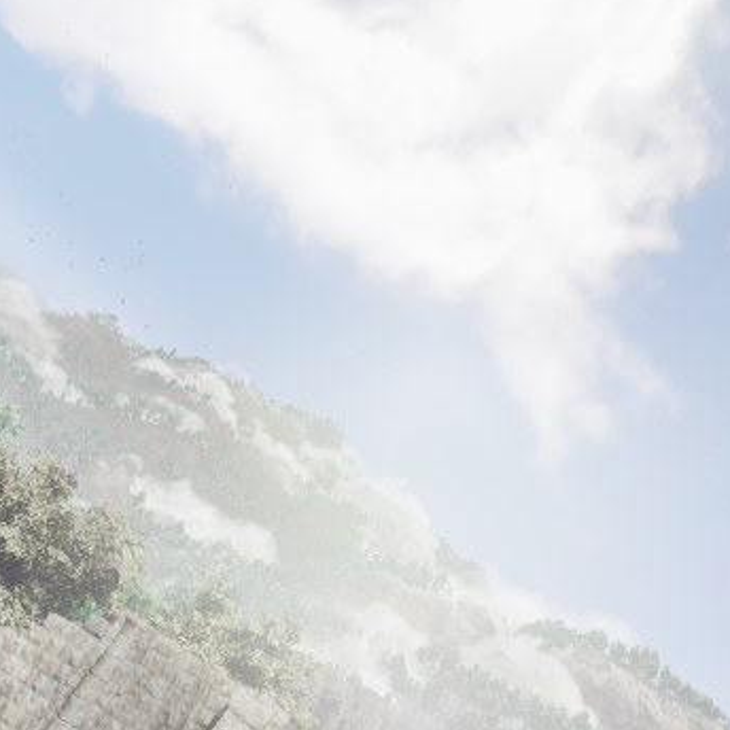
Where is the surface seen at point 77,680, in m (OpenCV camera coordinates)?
(-8.10, 9.03, 21.28)

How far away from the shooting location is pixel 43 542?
27.1m

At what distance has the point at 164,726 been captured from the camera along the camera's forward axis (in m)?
21.1

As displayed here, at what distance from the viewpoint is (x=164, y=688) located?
70.8ft

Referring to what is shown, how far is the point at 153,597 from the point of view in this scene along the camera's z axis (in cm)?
3426

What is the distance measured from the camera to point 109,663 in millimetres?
21299

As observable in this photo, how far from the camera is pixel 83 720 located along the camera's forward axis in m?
20.9

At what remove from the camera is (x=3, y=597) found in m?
25.6

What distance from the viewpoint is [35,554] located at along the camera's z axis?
2564 cm

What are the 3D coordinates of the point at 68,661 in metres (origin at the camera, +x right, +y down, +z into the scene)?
(-8.52, 8.65, 21.69)

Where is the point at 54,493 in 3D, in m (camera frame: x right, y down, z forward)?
(-12.25, 5.05, 29.27)

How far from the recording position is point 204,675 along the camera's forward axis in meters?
21.8
